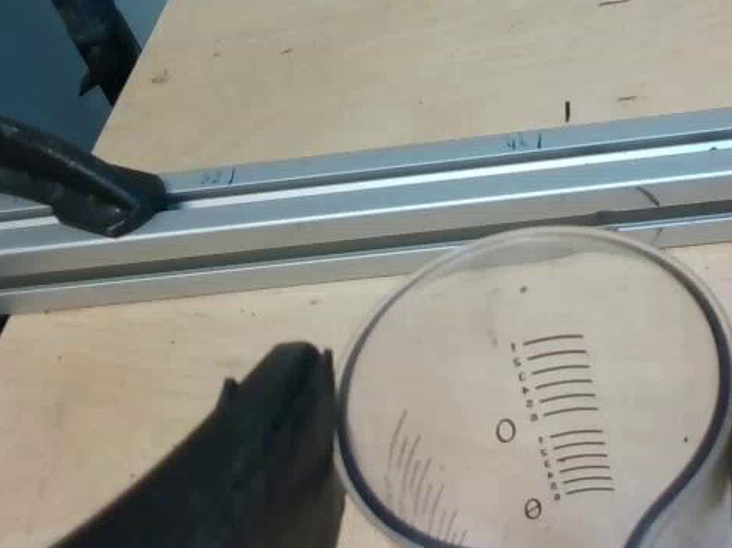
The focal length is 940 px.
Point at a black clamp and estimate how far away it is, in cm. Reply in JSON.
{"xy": [76, 183], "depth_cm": 28.7}
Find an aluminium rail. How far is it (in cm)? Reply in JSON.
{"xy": [500, 183], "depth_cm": 28.0}
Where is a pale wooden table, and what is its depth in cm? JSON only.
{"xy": [455, 13], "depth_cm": 39.7}
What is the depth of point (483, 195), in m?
0.278
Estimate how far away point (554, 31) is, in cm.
37.7
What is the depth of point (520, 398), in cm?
14.9
